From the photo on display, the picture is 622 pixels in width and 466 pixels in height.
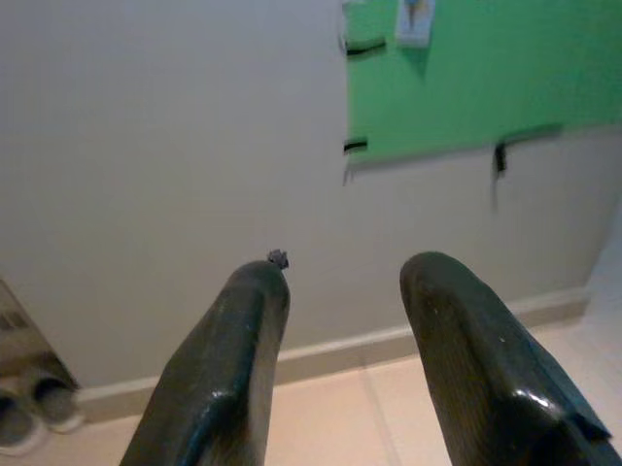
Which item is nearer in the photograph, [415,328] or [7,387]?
[415,328]

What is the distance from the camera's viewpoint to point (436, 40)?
0.558 m

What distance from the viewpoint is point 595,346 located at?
896 millimetres

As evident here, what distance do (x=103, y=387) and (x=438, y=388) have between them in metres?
0.955

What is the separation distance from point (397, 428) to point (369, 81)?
26.82 inches

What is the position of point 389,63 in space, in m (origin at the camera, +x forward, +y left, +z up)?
(0.567, -0.107, 0.248)

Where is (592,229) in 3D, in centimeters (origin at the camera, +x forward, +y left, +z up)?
(84.6, -59.9, 1.2)

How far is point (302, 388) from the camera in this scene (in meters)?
0.902

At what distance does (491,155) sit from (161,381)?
749mm

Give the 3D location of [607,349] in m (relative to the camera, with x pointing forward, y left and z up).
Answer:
(0.886, -0.661, -0.259)

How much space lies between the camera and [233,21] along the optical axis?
20.07 inches

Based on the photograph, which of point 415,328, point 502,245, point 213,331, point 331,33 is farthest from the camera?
point 502,245

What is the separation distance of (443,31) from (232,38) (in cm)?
29.4

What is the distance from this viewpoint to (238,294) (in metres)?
0.074

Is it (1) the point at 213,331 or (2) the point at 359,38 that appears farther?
(2) the point at 359,38

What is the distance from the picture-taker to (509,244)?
82.8 cm

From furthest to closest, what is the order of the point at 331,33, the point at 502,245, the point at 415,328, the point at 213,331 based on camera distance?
the point at 502,245, the point at 331,33, the point at 415,328, the point at 213,331

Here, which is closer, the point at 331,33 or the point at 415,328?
the point at 415,328

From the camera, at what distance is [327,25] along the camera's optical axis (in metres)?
0.528

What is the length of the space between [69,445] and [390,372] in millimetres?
720

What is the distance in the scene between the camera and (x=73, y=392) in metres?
0.873

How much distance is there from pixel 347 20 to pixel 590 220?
675 mm

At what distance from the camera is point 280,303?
0.089 metres
